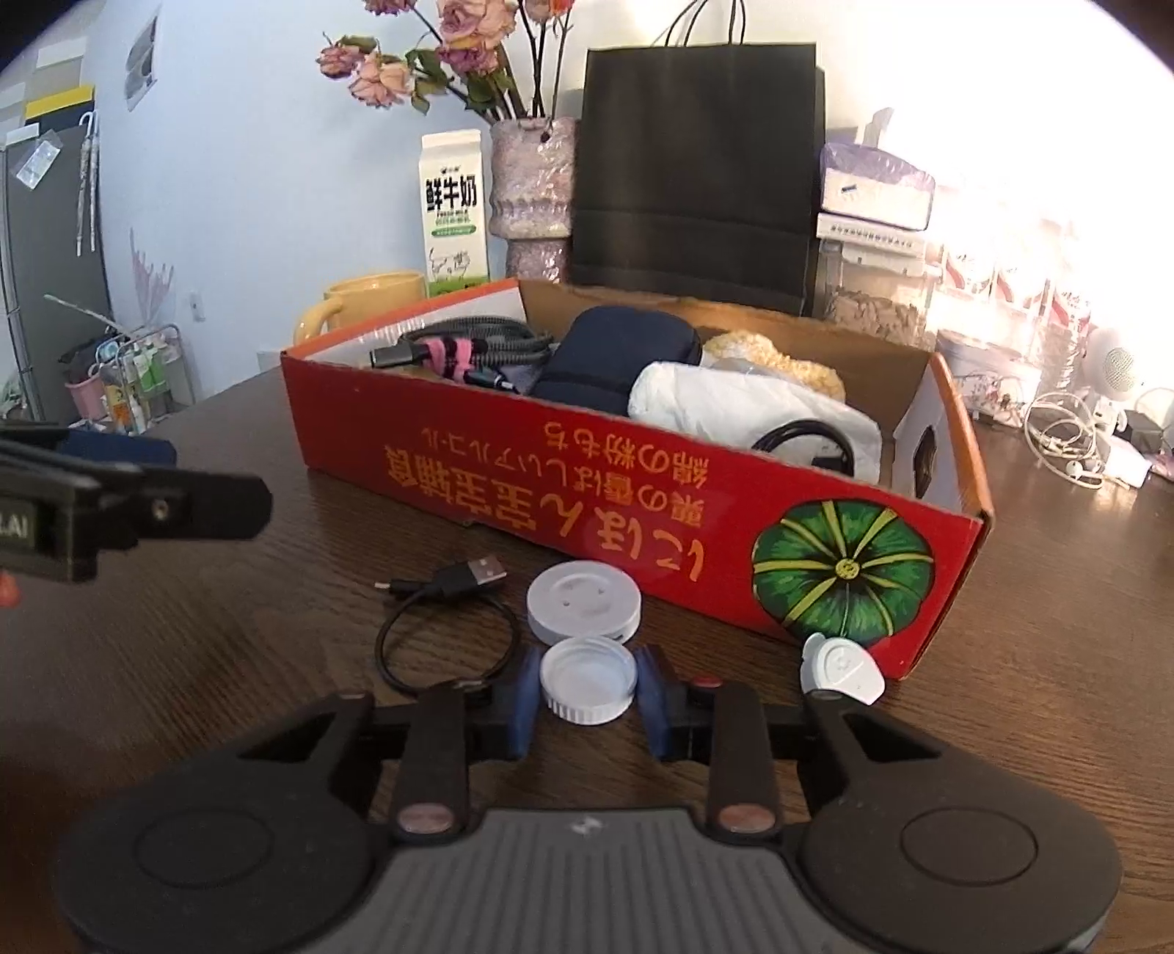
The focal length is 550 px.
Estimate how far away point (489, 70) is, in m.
0.42
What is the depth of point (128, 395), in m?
1.23
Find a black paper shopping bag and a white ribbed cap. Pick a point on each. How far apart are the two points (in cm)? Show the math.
Black paper shopping bag: pixel (698, 144), depth: about 43.1 cm
White ribbed cap: pixel (588, 674), depth: about 14.8 cm
Difference across the image: about 43.3 cm
Depth difference = 43.1 - 14.8 = 28.3 cm
Total distance = sqrt(difference across the image^2 + depth difference^2) = sqrt(43.3^2 + 28.3^2) = 51.7 cm
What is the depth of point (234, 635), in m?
0.18
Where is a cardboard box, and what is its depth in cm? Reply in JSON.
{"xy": [743, 538], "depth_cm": 17.0}
